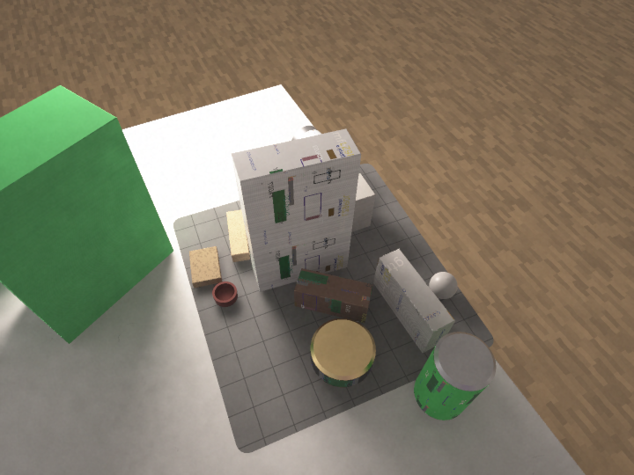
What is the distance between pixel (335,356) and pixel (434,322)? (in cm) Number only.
13
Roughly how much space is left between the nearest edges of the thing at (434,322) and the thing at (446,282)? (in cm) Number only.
3
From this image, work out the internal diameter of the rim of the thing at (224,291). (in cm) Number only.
3
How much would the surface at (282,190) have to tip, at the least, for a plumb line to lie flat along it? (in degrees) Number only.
0
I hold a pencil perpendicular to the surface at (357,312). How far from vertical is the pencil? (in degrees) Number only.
90
